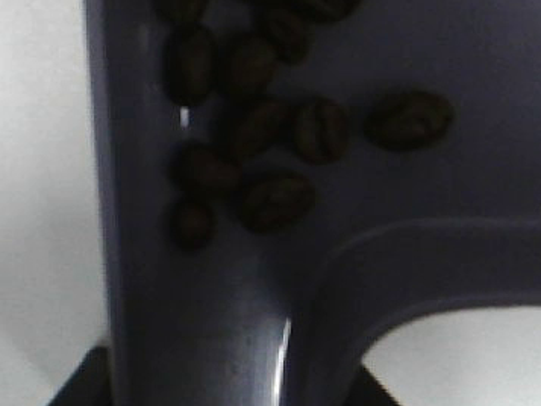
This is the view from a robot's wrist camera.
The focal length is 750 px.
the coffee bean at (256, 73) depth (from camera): 0.12 meters.
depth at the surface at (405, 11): 0.12 meters.
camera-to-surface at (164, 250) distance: 0.13 meters.
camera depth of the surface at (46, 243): 0.14 meters.
